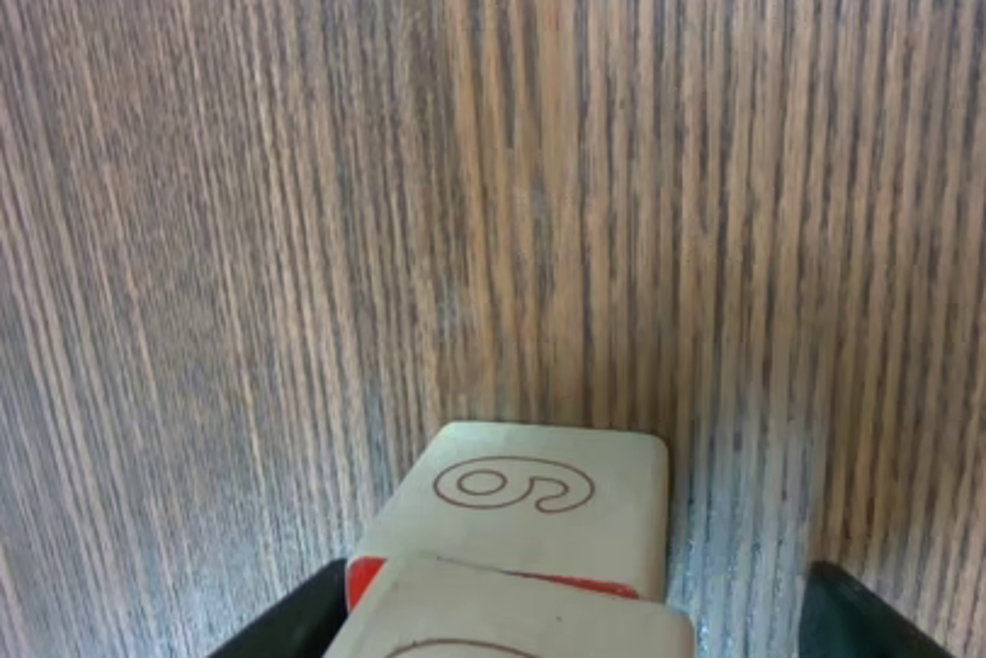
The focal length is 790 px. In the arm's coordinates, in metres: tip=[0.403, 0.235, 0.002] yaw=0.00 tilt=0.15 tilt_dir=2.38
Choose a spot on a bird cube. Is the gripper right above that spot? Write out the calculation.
Bird cube: pixel (525, 498)
Going straight down, the gripper lands at: (594, 541)
Offset right in the picture: about -0.006 m
Offset up in the picture: about 0.018 m
Picture right, in the arm's axes = (cos(yaw), sin(yaw)) = (cos(0.00), sin(0.00)) = (1.000, 0.000)
Picture up, in the arm's axes = (-sin(yaw), cos(yaw)) = (0.000, 1.000)
Move = offset right * picture right + offset up * picture up = -0.006 * (1.000, 0.000) + 0.018 * (0.000, 1.000) = (-0.006, 0.018) m
Target = tip + move = (0.403, 0.235) + (-0.006, 0.018) = (0.397, 0.253) m
Distance to move = sqrt((-0.006)^2 + 0.018^2) = 0.019 m
Lined up (within 0.02 m)? 0.019 < 0.02, so yes
